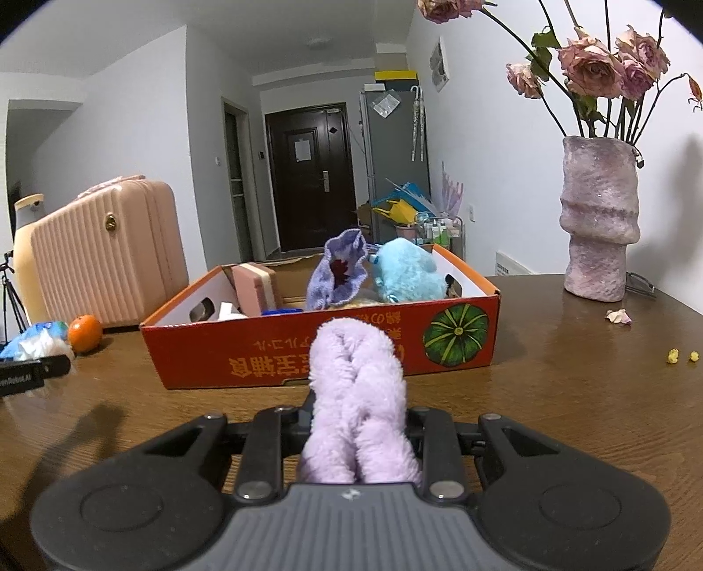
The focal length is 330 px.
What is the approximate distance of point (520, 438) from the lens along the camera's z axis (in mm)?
77

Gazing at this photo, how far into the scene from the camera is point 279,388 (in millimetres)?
282

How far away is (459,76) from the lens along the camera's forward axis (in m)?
1.370

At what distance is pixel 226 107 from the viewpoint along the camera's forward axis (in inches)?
114.72

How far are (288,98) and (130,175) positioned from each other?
8.694 ft

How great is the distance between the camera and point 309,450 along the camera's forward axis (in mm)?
86

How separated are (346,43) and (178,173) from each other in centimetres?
251.9

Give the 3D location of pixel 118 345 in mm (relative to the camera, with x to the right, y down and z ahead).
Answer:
(-354, 43, 403)

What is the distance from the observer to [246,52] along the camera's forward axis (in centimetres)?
269.6

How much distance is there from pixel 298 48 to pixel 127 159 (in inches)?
92.43

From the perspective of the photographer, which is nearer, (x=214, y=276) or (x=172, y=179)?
(x=214, y=276)

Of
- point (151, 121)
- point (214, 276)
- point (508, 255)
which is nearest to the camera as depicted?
point (214, 276)

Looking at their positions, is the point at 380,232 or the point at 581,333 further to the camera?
the point at 380,232

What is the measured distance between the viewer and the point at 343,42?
111.57 inches

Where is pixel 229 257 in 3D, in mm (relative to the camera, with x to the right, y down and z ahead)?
(-1242, -606, 3100)

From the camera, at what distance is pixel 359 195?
14.663 ft

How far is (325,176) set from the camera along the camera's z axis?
4358 mm

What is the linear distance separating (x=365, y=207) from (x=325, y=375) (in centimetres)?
435.7

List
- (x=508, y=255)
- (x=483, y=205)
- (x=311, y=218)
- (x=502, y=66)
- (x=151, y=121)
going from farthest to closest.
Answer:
(x=311, y=218) → (x=151, y=121) → (x=483, y=205) → (x=508, y=255) → (x=502, y=66)

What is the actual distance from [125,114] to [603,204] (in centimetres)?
341.5

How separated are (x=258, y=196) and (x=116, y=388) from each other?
13.118 feet

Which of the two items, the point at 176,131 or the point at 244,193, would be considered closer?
the point at 176,131

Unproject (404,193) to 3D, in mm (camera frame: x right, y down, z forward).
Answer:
(400, -943, 2358)
